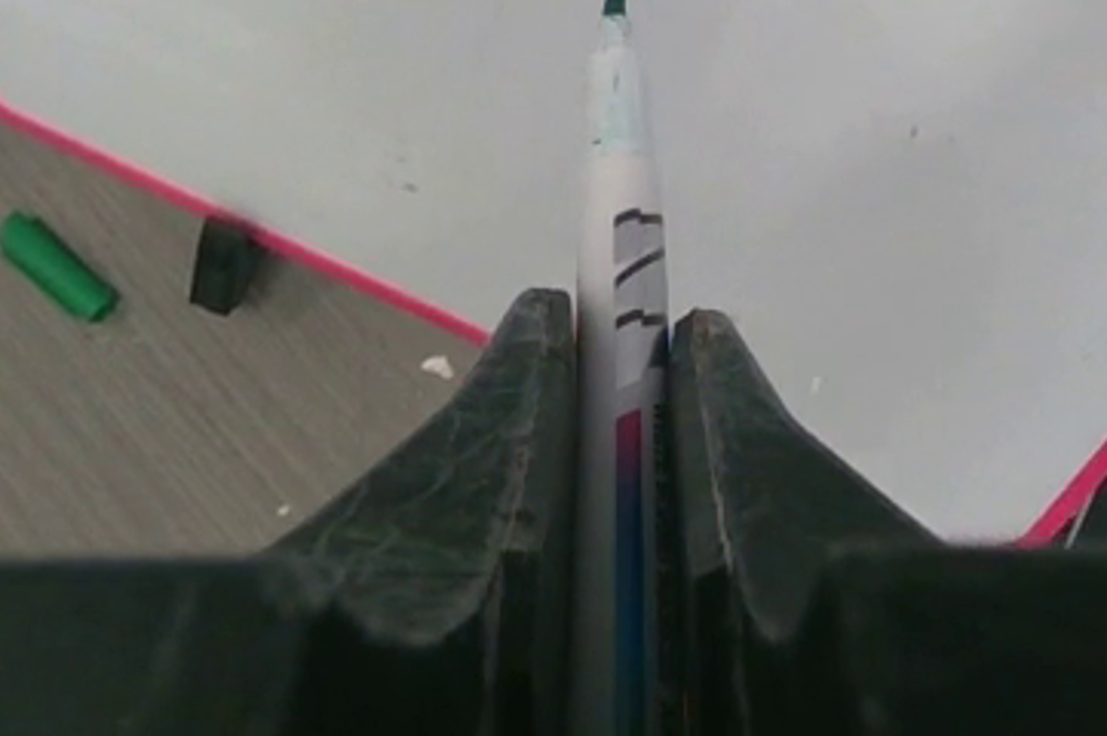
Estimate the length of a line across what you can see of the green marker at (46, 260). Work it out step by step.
Actual span: about 4.3 cm
Edge pixels: (3, 221), (105, 313)
Span in the image = sqrt((105 - 3)^2 + (313 - 221)^2) = 137 px
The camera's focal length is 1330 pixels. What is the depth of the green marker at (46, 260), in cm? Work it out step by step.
Distance = focal length * actual span / span in the image = 1330 * 4.3 / 137 = 41.7 cm
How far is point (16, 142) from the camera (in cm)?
42.2
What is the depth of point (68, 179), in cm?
42.0
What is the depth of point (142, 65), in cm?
36.9
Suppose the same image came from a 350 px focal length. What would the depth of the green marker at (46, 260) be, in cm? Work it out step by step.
Distance = focal length * actual span / span in the image = 350 * 4.3 / 137 = 11.0 cm
